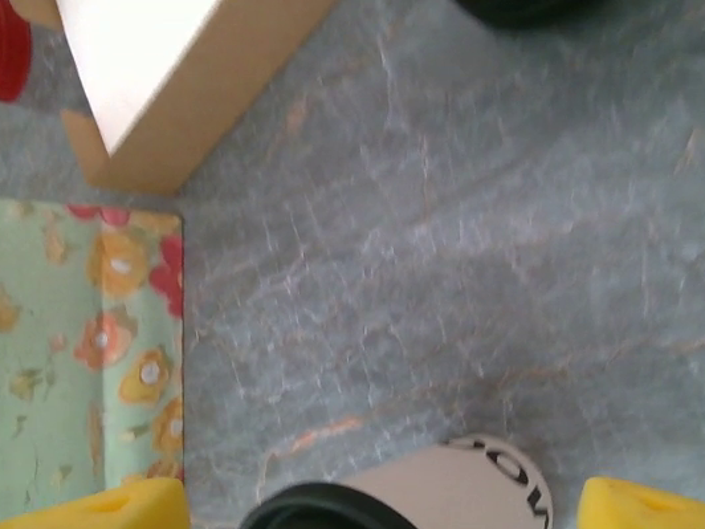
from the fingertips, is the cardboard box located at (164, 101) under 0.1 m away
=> nope
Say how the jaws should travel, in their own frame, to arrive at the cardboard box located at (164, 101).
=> 0.112 m left; 0.051 m up; 0.218 m forward
